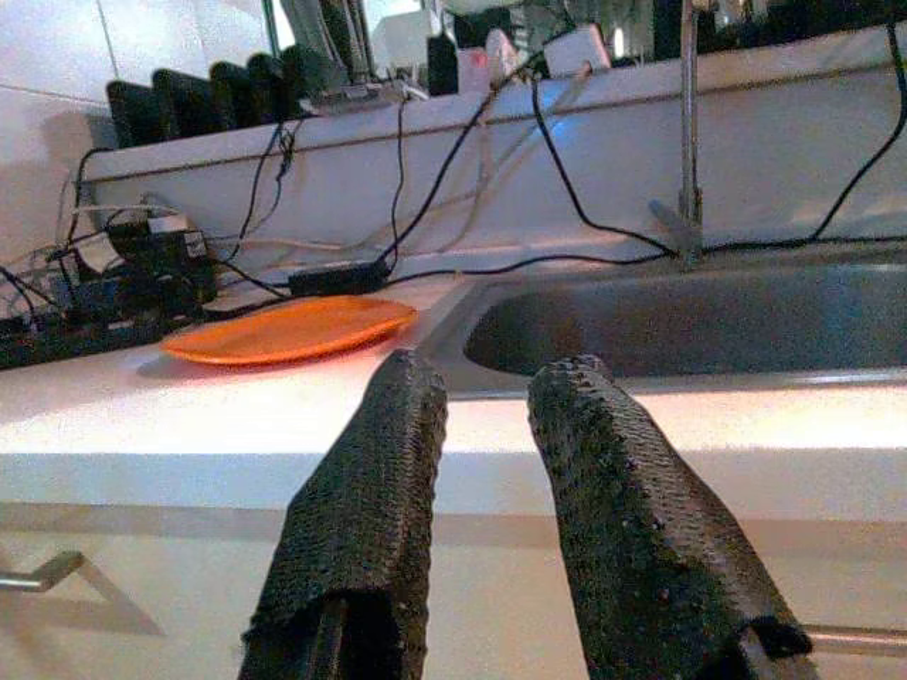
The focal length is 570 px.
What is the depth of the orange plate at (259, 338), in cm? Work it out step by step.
Physical size ≈ 21.7 cm
Endpoints: (175, 355), (411, 308)
Size in the image = √((411 − 175)² + (355 − 308)²) = 241 px
Distance = focal length × physical size ÷ size in the image = 570 × 21.7 ÷ 241 = 51.3 cm
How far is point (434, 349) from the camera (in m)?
0.461
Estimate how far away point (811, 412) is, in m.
0.265
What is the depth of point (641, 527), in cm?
6.3
